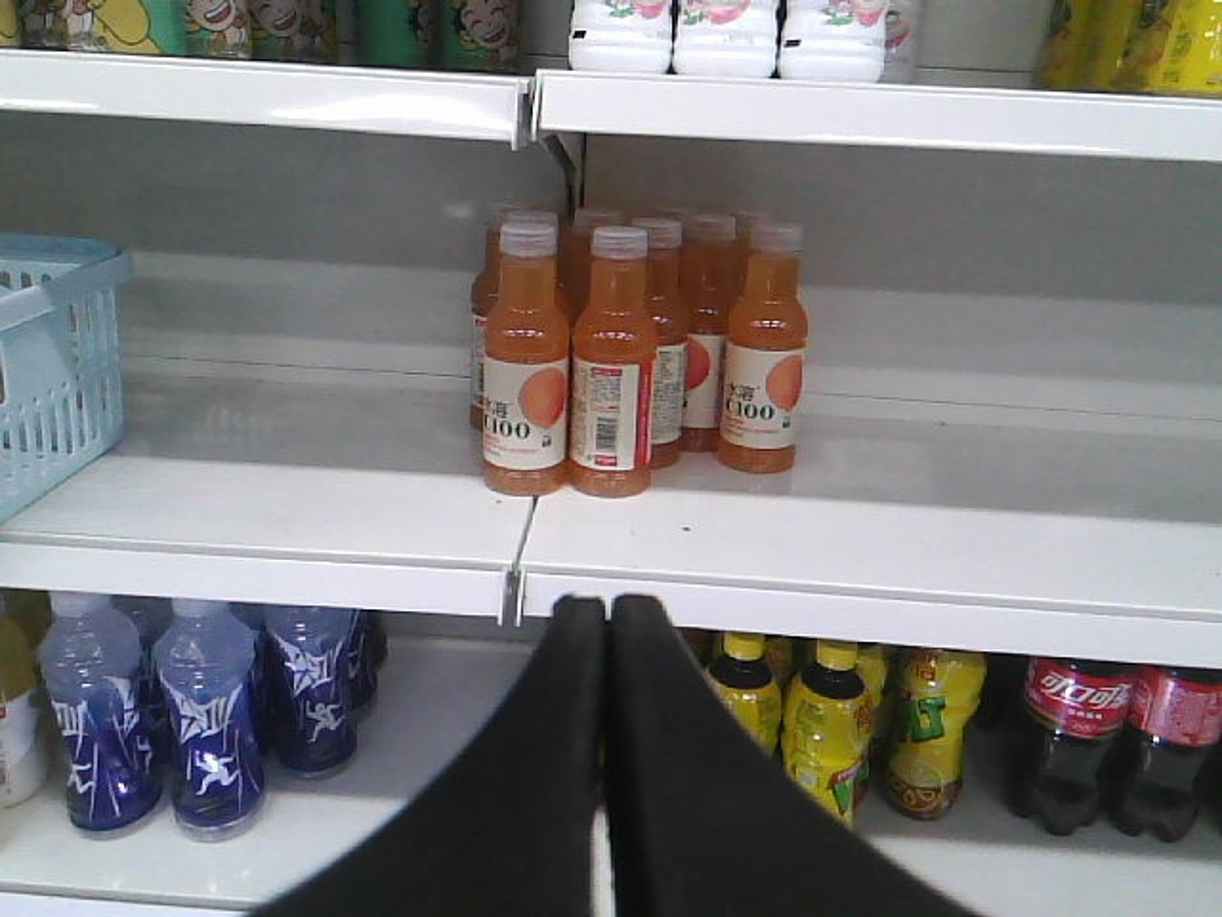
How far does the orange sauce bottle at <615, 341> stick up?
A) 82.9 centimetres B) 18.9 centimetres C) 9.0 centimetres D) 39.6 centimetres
B

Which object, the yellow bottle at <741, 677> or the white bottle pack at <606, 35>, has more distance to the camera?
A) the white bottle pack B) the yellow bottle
B

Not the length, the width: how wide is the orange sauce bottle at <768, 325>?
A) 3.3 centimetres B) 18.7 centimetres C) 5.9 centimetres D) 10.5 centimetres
C

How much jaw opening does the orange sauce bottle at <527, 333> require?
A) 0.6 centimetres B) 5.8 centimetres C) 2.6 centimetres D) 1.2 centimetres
B

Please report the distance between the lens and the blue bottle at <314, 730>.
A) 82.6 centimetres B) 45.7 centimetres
A

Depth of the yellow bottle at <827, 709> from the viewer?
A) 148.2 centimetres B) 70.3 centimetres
B

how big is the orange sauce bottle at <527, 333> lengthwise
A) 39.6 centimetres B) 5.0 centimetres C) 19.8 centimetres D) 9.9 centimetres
C

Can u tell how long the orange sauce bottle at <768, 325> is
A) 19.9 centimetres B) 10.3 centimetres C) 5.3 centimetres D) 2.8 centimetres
A

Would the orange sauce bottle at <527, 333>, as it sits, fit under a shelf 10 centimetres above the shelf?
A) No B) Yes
A

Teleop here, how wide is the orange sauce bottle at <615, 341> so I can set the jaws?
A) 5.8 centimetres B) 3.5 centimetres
A

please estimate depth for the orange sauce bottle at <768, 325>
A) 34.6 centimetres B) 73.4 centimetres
B

